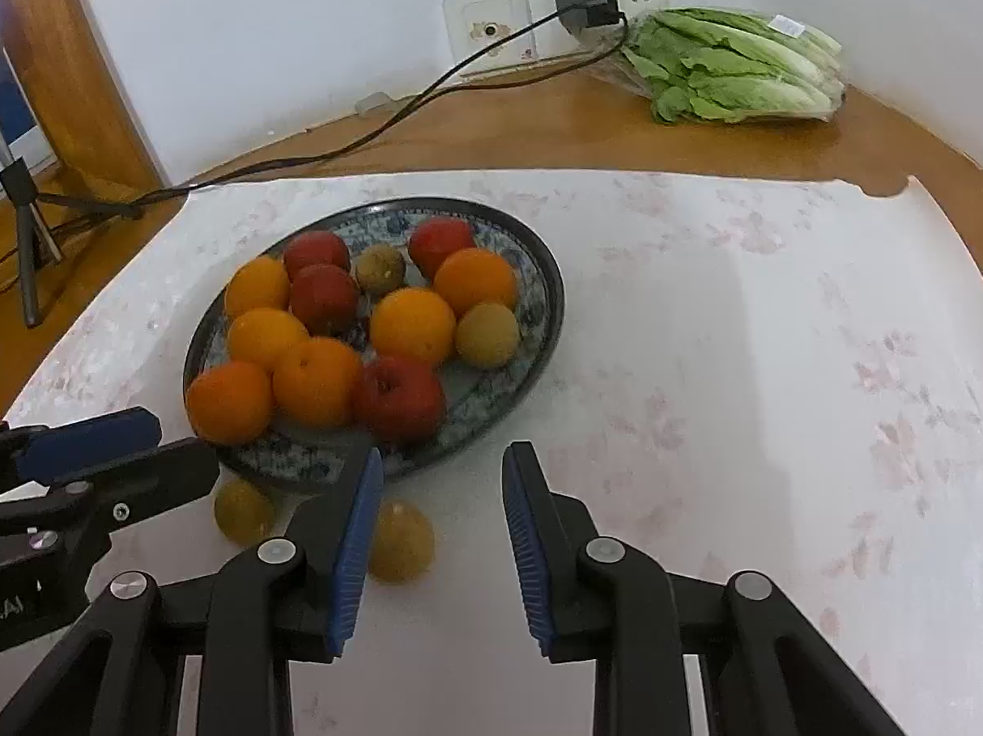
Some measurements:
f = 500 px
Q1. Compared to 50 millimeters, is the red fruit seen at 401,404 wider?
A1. No

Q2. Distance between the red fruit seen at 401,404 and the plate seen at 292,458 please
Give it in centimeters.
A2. Best guess: 5.4 centimeters.

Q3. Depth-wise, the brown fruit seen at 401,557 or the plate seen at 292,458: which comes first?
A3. The brown fruit is closer to the camera.

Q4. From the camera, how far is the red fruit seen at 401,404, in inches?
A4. Somewhere near 6.1 inches.

